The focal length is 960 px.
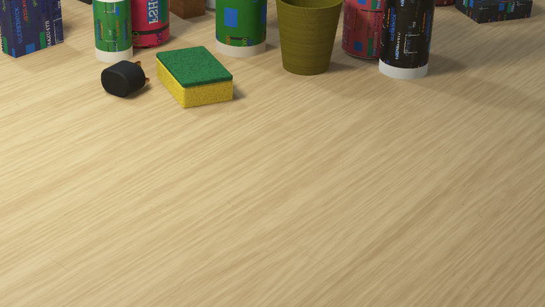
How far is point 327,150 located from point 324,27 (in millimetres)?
200

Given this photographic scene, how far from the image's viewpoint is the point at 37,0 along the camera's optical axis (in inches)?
47.77

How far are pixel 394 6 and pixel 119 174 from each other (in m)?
0.409

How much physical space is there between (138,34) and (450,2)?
1.586 ft

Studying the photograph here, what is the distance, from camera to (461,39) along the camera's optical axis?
1.323 metres

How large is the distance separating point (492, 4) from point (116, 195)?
0.684 meters

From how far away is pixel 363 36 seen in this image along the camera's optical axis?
48.47 inches

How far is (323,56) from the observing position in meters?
1.193

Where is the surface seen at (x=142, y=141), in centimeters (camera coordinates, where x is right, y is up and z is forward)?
(-14.0, 1.2, 103.7)

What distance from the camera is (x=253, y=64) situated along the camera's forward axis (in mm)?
1225

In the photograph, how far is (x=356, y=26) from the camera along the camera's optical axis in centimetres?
123.0

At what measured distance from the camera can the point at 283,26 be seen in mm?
1176

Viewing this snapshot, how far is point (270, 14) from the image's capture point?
4.532ft

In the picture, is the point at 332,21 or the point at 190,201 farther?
the point at 332,21

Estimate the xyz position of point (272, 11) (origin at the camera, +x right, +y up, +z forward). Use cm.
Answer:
(0.0, 20.6, 139.3)

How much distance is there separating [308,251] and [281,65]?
0.413 meters

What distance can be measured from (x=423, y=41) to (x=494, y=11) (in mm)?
244

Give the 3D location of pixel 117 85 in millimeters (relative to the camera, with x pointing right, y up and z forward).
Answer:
(-182, 79, 1122)

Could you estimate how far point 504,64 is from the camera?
49.23 inches
